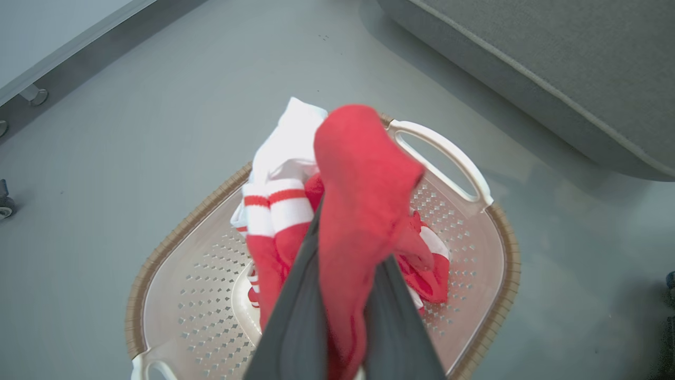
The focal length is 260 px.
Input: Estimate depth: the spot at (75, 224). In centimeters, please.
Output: 39.4
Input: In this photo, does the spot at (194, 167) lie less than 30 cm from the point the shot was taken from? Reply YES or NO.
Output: NO
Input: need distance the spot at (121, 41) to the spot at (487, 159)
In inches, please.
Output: 27.5
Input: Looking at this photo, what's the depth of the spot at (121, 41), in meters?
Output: 0.478
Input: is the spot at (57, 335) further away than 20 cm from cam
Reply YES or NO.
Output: YES
